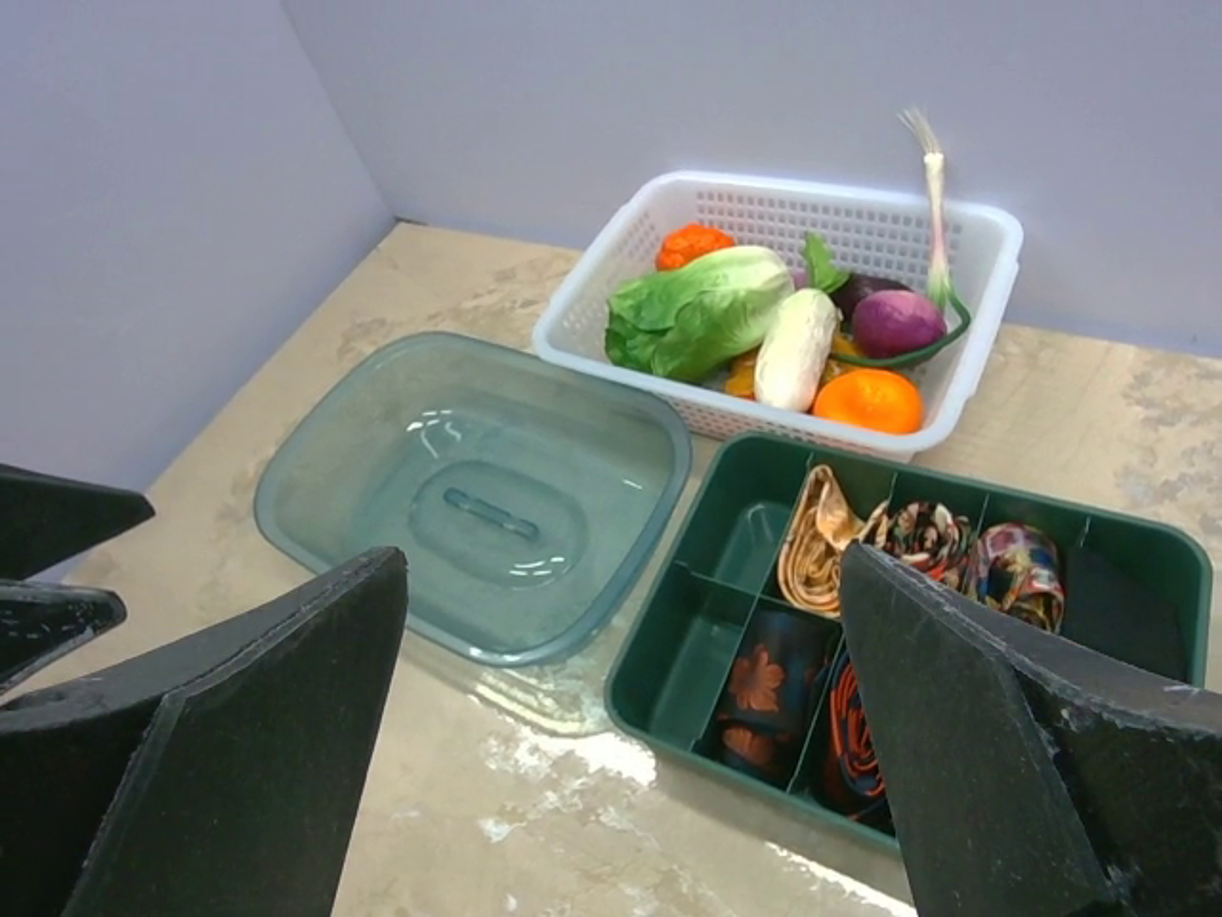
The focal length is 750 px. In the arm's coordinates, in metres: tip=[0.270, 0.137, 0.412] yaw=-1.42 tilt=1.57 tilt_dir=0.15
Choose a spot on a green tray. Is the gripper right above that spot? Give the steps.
Green tray: at (680, 602)
Where the gripper would land: (770, 911)
Error right in the image ≈ -0.039 m
Error up in the image ≈ 0.189 m
Image right, in the arm's axes = (cos(yaw), sin(yaw)) = (cos(-1.42), sin(-1.42)) = (0.150, -0.989)
Image up, in the arm's axes = (-sin(yaw), cos(yaw)) = (0.989, 0.150)
Move = error right × image right + error up × image up = -0.039 × (0.150, -0.989) + 0.189 × (0.989, 0.150) = (0.181, 0.067) m
New position = tip + move = (0.270, 0.137) + (0.181, 0.067) = (0.451, 0.204) m
Length of the move = √(0.181² + 0.067²) = 0.193 m
Lined up (within 0.02 m)? 0.193 ≥ 0.02, so no
